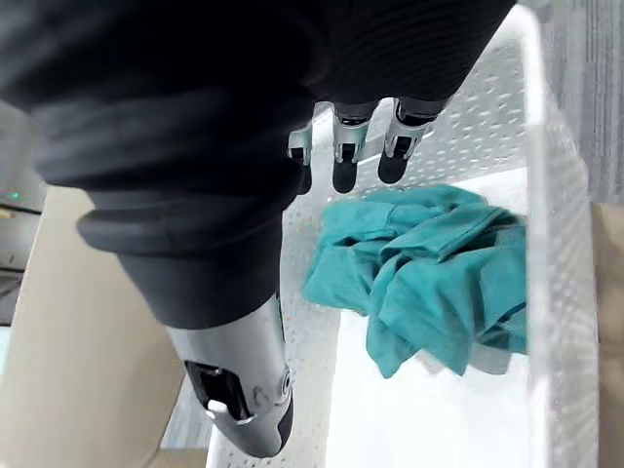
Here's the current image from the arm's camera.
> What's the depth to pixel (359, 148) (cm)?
15.2
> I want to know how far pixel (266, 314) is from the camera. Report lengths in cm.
6.7
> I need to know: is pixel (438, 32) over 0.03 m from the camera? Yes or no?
Yes.
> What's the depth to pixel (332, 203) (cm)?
29.7
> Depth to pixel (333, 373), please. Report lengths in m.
0.327
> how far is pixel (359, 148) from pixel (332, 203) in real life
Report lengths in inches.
5.7
